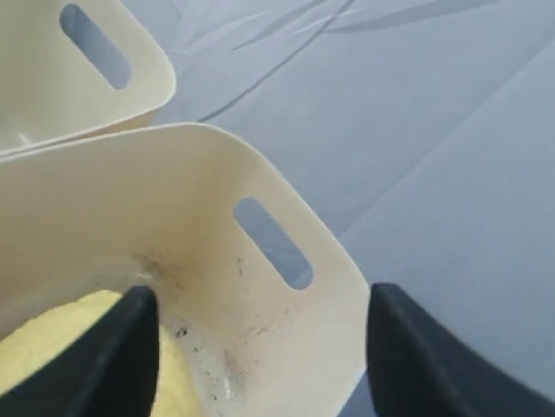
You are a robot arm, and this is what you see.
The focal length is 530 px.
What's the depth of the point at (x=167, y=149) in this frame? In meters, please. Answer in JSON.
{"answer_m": 0.328}
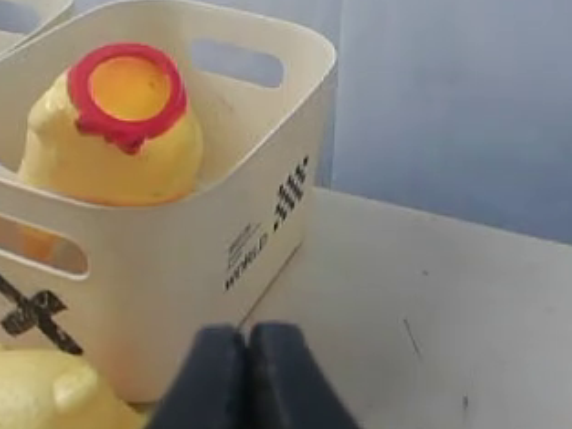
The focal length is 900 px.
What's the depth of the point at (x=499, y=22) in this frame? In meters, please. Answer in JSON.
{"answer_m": 0.696}
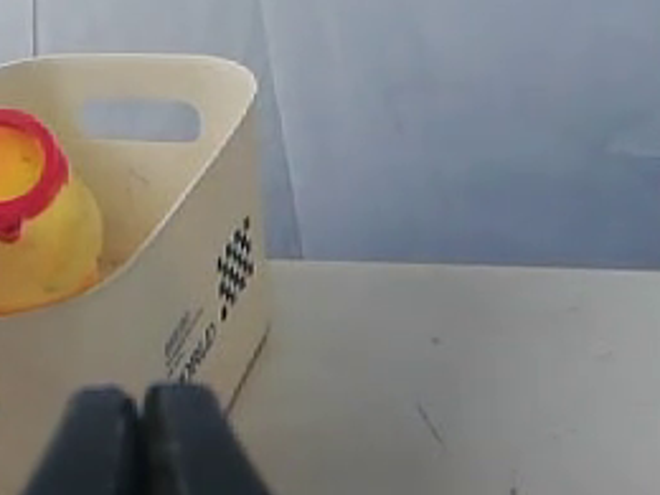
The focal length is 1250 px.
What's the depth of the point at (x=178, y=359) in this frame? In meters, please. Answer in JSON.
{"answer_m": 0.541}
